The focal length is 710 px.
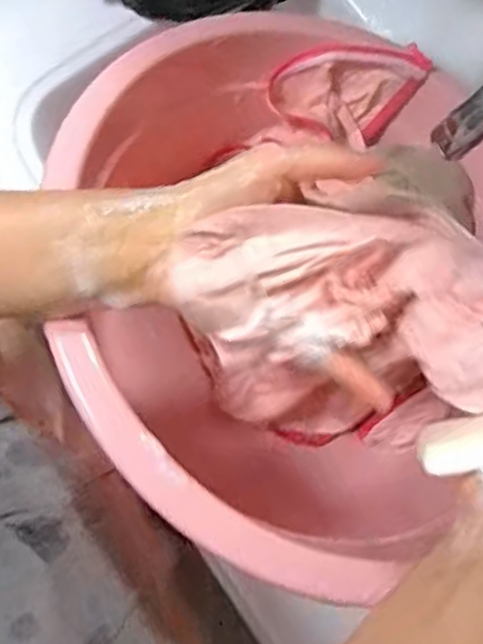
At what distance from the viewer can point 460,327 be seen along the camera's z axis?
1.207ft

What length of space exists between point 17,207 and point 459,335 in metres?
0.24

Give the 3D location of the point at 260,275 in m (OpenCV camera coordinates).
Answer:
(0.010, -0.027, 0.380)

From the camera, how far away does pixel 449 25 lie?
589mm

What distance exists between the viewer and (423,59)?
0.56 meters

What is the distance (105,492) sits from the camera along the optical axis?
47.1 cm

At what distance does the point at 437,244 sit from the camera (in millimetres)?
402

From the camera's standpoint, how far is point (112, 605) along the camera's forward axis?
433mm

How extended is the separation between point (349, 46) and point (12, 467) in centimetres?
39.1

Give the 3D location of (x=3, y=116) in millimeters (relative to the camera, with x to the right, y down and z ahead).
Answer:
(-217, -188, 626)

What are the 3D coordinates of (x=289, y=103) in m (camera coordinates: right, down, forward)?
(0.041, -0.189, 0.587)

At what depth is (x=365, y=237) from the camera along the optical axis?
393 millimetres

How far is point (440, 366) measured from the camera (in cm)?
37.7

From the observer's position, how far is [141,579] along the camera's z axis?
45.7 centimetres

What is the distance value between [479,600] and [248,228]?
20.1 centimetres

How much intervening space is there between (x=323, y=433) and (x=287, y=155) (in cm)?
29.4

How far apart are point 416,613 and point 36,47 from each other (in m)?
0.53
